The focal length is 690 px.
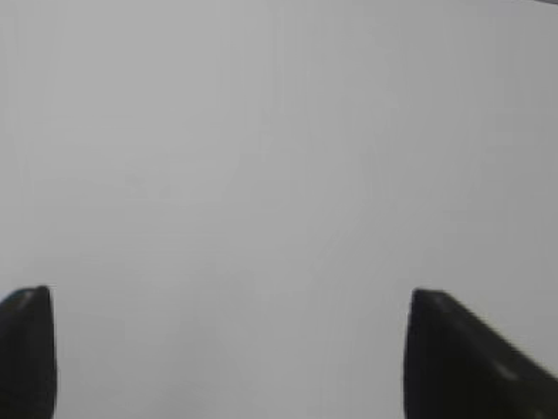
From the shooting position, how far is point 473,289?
0.392 metres

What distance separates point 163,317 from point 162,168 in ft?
0.322

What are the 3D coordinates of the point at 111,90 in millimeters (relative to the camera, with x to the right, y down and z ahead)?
(-106, -76, 432)

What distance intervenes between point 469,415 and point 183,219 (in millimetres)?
289

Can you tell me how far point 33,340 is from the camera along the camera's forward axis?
0.108 m

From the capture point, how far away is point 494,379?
94 mm

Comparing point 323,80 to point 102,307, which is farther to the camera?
point 323,80

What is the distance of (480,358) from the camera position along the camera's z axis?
0.098 meters

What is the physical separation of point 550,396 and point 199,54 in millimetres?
414

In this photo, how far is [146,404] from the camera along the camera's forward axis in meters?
0.308

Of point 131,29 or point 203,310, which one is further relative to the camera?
point 131,29

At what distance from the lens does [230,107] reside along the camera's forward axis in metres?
0.445

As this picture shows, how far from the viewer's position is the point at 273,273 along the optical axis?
36.8cm

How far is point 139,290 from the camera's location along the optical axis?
344 millimetres

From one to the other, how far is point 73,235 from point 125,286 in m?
0.041

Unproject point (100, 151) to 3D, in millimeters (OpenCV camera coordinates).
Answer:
(-104, -34, 397)

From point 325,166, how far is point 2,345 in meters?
0.342

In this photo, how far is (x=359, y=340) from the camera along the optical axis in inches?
13.94

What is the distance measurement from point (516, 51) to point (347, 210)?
24.0cm

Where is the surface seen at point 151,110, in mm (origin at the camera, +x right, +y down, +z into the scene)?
(-80, -62, 428)

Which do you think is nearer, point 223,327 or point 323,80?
point 223,327
